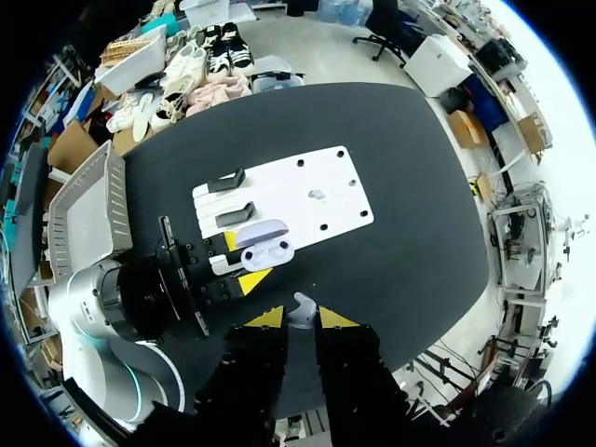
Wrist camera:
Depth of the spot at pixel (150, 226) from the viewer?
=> Looks like 29.8 cm.
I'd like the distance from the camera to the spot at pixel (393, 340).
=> Approximately 34.7 cm.
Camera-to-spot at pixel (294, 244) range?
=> Its depth is about 32.5 cm.
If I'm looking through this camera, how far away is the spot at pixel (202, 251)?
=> Close to 17.1 cm.
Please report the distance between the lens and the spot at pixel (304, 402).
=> The depth is 30.7 cm.
